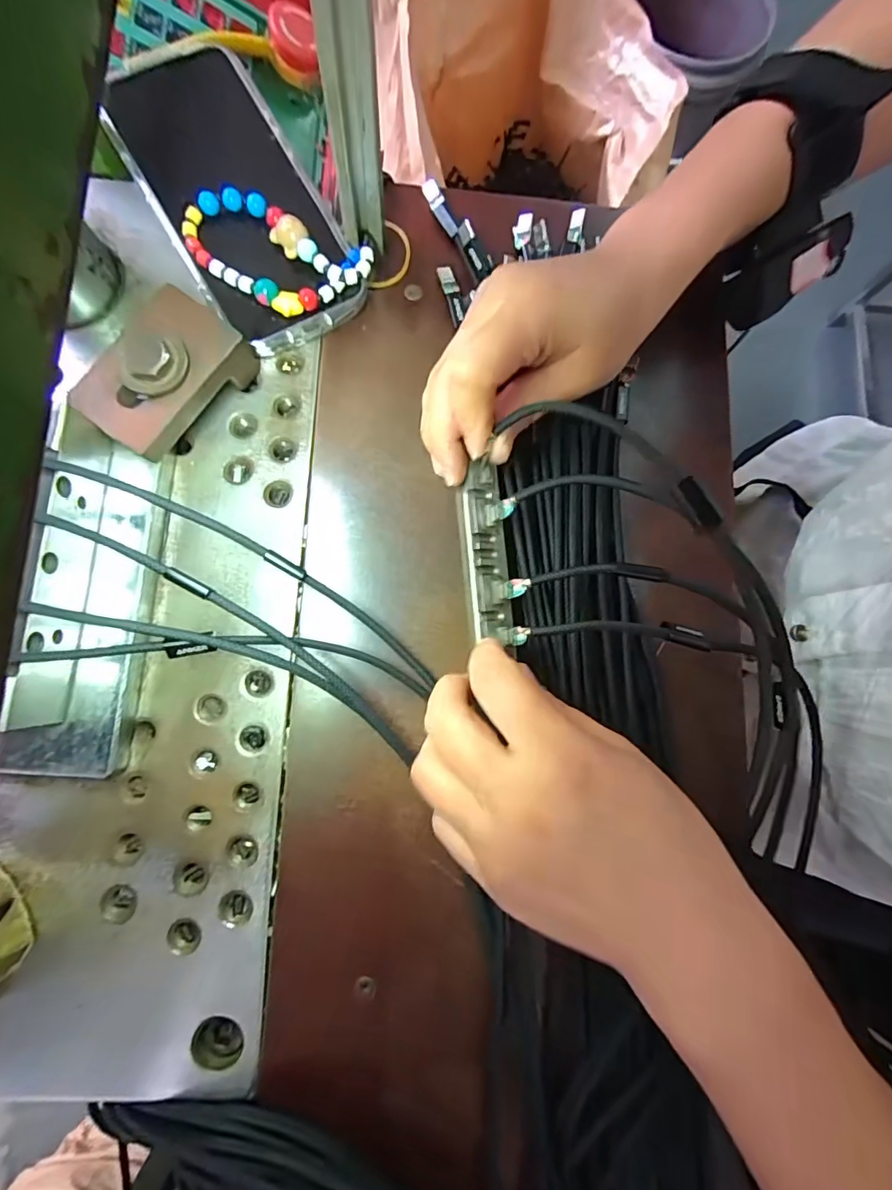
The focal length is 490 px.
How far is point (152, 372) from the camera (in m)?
0.220
